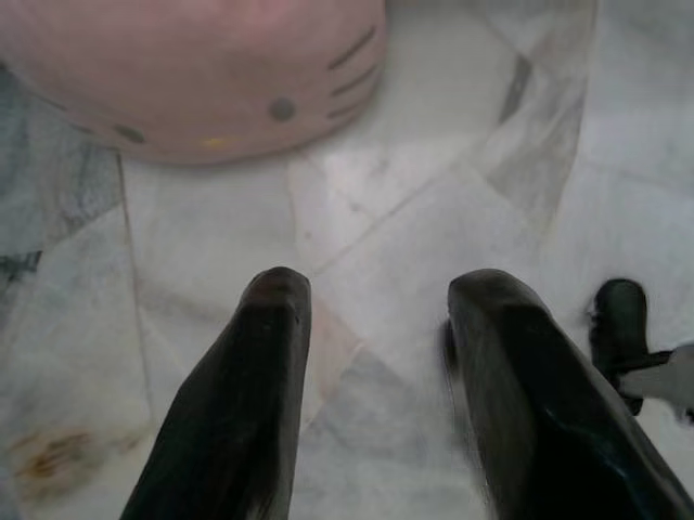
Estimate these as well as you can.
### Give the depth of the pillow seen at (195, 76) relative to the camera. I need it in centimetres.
45.4 cm.

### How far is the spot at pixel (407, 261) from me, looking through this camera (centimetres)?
64.6 cm.

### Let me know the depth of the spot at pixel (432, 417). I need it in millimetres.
640 mm.

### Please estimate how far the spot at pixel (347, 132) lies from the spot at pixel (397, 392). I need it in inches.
15.4 in.

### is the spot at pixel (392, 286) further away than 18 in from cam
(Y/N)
Y.

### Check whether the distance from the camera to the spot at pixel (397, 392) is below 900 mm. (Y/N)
Y.

